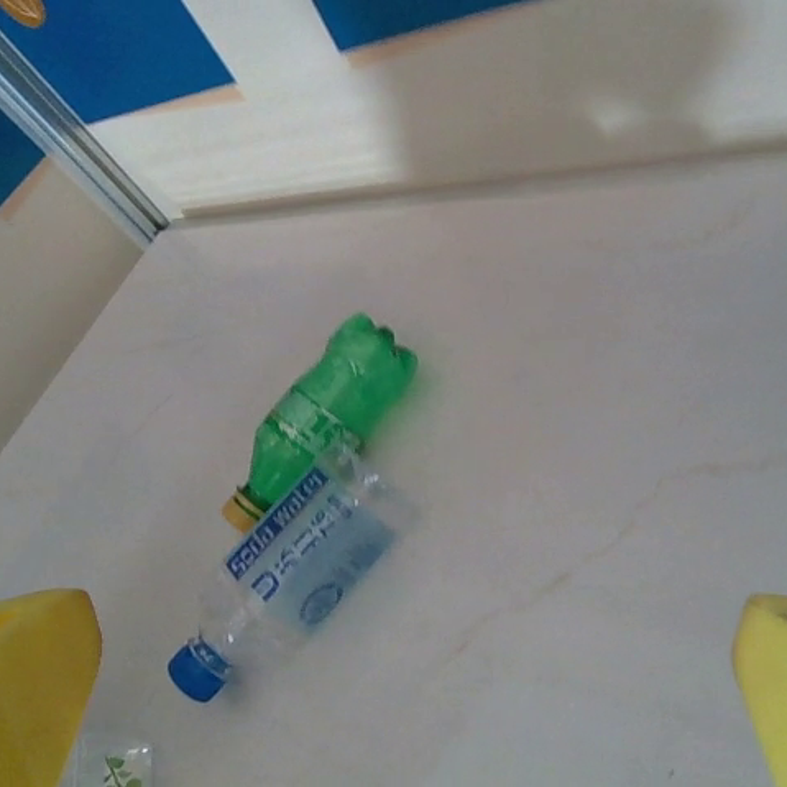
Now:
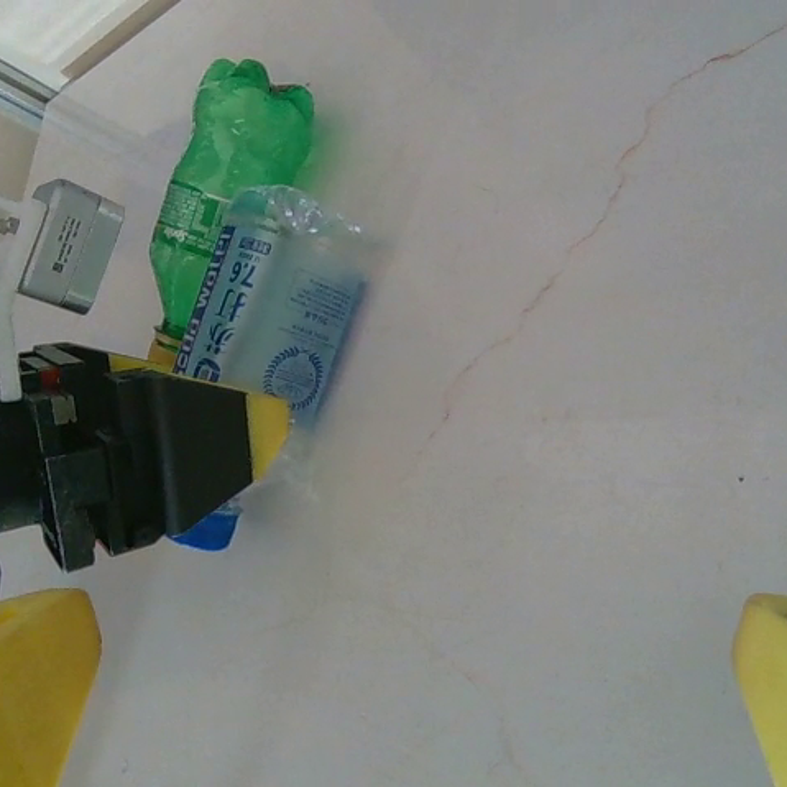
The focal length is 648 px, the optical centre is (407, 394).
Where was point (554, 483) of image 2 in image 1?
[534, 734]
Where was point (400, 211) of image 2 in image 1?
[460, 471]
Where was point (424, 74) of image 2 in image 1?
[504, 377]
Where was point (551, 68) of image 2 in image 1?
[598, 418]
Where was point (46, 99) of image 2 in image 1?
[160, 226]
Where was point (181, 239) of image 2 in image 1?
[291, 436]
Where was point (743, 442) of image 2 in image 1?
[677, 749]
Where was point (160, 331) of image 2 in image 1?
[240, 491]
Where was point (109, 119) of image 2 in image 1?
[219, 274]
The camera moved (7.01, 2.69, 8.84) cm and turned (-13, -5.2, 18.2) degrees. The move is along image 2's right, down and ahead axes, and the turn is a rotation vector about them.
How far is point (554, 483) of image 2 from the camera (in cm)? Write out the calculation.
Same point in image 1: (534, 734)
Lens distortion: small
With the camera's turn undone = (534, 734) rotated by (13, 5.2, -18.2) degrees = (656, 512)
Shift in x = 656 − 554 = 102 px
Pixels from centre = 656 − 407 = 249 px
Depth = (focal length × move right − pixels from centre × move ahead) / shift = (648 × 7.01 − 249 × 8.84) / 102 = (4542.48 − 2201.16) / 102 = 2341.32 / 102 = 23.0 cm
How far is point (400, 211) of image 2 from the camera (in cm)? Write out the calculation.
Same point in image 1: (460, 471)
Lens distortion: small
With the camera's turn undone = (460, 471) rotated by (13, 5.2, -18.2) degrees = (518, 296)
Shift in x = 518 − 400 = 118 px
Pixels from centre = 518 − 407 = 111 px
Depth = (focal length × move right − pixels from centre × move ahead) / shift = (648 × 7.01 − 111 × 8.84) / 118 = (4542.48 − 981.24) / 118 = 3561.24 / 118 = 30.2 cm
